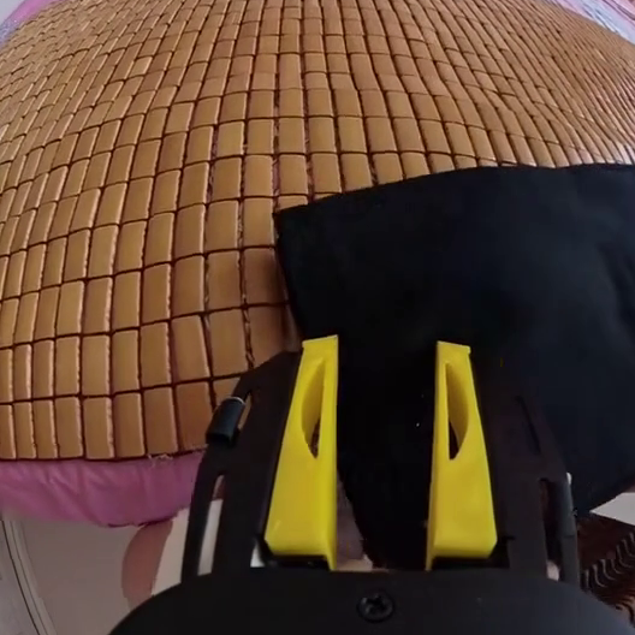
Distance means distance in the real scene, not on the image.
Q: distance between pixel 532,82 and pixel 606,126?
12.5 cm
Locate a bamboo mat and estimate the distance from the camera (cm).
168,149, 24.3 cm
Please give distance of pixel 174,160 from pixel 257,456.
24.2 cm
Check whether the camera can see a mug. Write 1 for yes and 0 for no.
0
